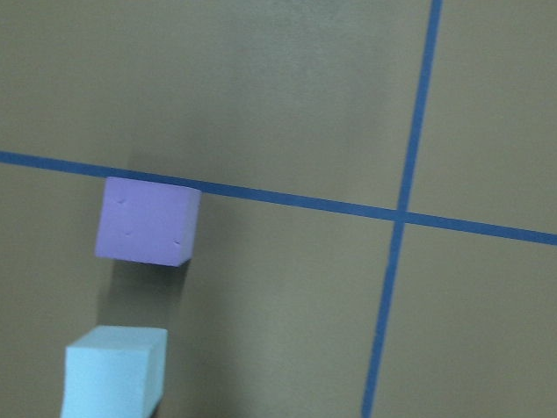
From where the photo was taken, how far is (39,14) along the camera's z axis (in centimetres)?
33.7

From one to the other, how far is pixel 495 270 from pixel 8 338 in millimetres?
414

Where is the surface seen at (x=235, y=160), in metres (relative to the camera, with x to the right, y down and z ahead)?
(-0.036, -0.041, 0.340)

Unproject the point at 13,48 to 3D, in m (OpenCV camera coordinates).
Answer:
(-0.221, -0.134, 0.336)

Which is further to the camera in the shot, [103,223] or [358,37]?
[358,37]

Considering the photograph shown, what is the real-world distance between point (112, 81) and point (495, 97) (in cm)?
32.6

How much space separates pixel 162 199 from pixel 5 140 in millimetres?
167

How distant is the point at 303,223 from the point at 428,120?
0.454 ft

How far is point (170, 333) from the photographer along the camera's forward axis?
1.106 ft

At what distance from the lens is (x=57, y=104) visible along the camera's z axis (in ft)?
1.105

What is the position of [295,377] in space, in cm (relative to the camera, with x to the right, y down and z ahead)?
(1.4, 14.1, 34.1)

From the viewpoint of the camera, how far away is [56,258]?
0.336 metres

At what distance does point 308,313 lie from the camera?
0.341 meters

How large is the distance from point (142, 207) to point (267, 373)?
0.174 metres

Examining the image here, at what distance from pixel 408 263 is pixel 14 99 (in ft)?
1.175

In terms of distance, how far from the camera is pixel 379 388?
343mm

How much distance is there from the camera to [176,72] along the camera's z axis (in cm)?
34.0

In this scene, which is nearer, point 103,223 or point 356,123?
point 103,223

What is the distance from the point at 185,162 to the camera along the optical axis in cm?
33.9

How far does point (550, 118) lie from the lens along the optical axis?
0.349 meters
